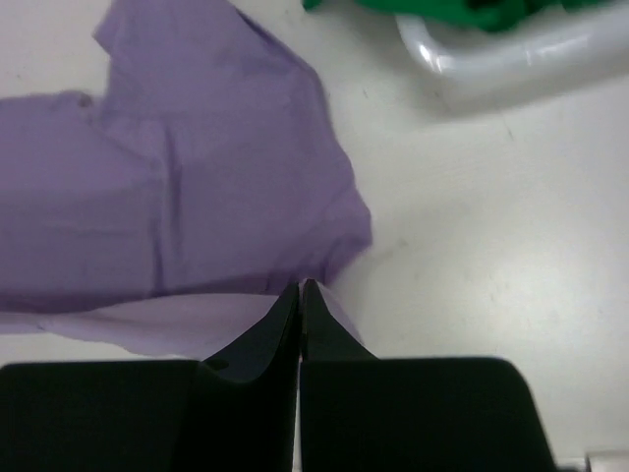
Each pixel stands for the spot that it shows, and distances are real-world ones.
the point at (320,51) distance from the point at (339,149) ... 3.4 in
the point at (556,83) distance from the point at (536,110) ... 0.9 in
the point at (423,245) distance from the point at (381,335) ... 3.8 in
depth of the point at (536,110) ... 12.0 in
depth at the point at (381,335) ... 14.7 in
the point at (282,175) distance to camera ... 14.0 in
